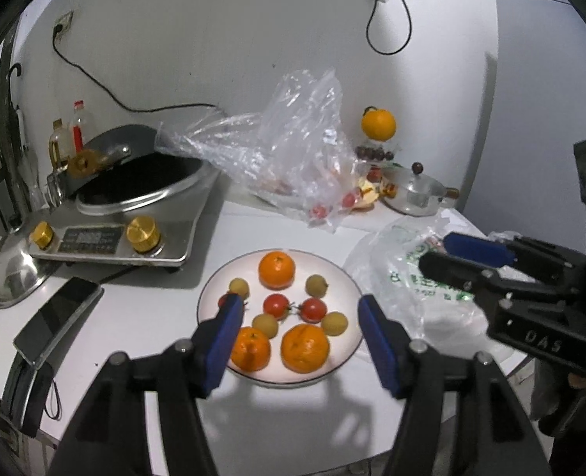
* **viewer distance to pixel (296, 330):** 197 mm
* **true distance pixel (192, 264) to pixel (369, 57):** 705 mm
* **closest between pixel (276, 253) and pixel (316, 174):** Pixel (276, 253)
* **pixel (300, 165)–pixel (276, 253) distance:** 186 mm
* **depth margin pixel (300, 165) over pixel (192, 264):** 76 mm
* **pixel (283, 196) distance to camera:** 431 mm
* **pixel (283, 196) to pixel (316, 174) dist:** 73 mm
